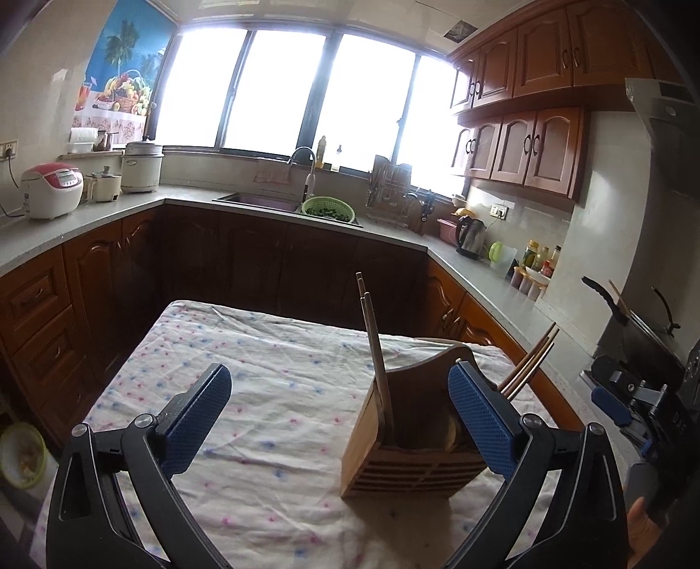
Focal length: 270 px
1. Please determine how far apart the spot at pixel (470, 157) and the spot at pixel (488, 352) are. Give it in metres.
1.39 m
2. please estimate depth for the spot at pixel (173, 256)
Give it in metres.
1.29 m
3. What is the distance between the camera and the spot at pixel (470, 157)? Give it in metres.
1.43 m
